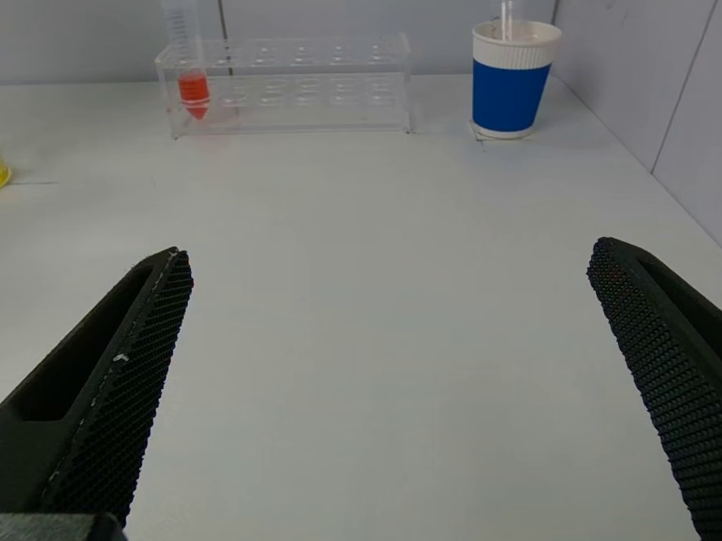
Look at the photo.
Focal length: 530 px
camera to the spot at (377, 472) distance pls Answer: Around 23.5 cm.
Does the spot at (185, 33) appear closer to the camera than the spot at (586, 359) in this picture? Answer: No.
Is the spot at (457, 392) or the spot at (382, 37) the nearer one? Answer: The spot at (457, 392).
